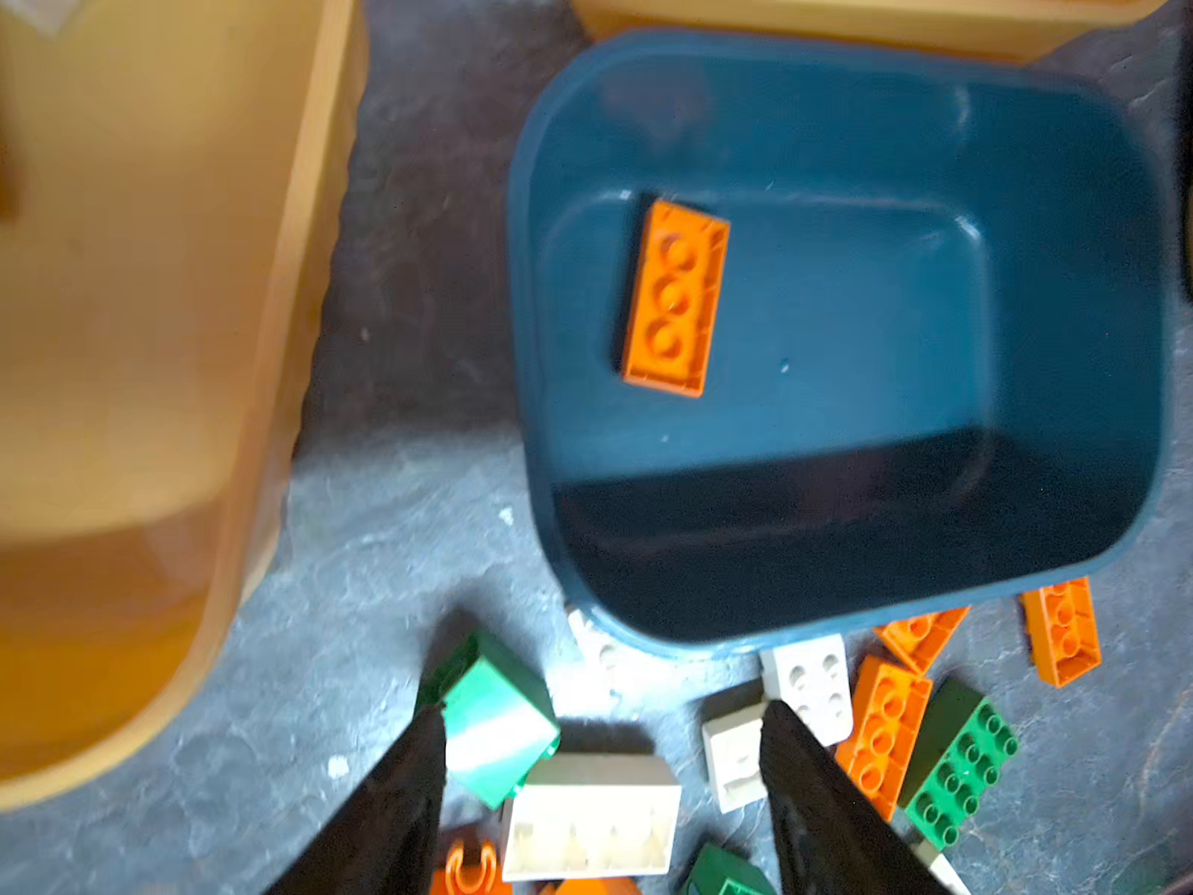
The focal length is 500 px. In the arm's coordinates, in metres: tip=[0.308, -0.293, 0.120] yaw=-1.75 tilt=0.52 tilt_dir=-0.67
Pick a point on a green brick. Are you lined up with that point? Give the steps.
Green brick: pixel (499, 721)
Where the gripper would land: (532, 577)
Gap right in the picture ≈ -0.015 m
Gap up in the picture ≈ -0.036 m
Picture right, in the arm's axes = (cos(yaw), sin(yaw)) = (cos(-1.75), sin(-1.75)) = (-0.178, -0.984)
Picture up, in the arm's axes = (-sin(yaw), cos(yaw)) = (0.984, -0.178)
Move = gap right · picture right + gap up · picture up = -0.015 · (-0.178, -0.984) + (-0.036) · (0.984, -0.178) = (-0.033, 0.021) m
Goal = tip + move = (0.308, -0.293) + (-0.033, 0.021) = (0.275, -0.272) m
Distance to move = √((-0.033)² + 0.021²) = 0.039 m
Lined up (within 0.02 m)? 0.039 ≥ 0.02, so no
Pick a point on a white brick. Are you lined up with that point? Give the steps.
White brick: pixel (592, 814)
Where the gripper would land: (532, 577)
Gap right in the picture ≈ 0.019 m
Gap up in the picture ≈ -0.079 m
Picture right, in the arm's axes = (cos(yaw), sin(yaw)) = (cos(-1.75), sin(-1.75)) = (-0.178, -0.984)
Picture up, in the arm's axes = (-sin(yaw), cos(yaw)) = (0.984, -0.178)
Move = gap right · picture right + gap up · picture up = 0.019 · (-0.178, -0.984) + (-0.079) · (0.984, -0.178) = (-0.081, -0.005) m
Goal = tip + move = (0.308, -0.293) + (-0.081, -0.005) = (0.227, -0.298) m
Distance to move = √((-0.081)² + (-0.005)²) = 0.081 m
Lined up (within 0.02 m)? 0.081 ≥ 0.02, so no
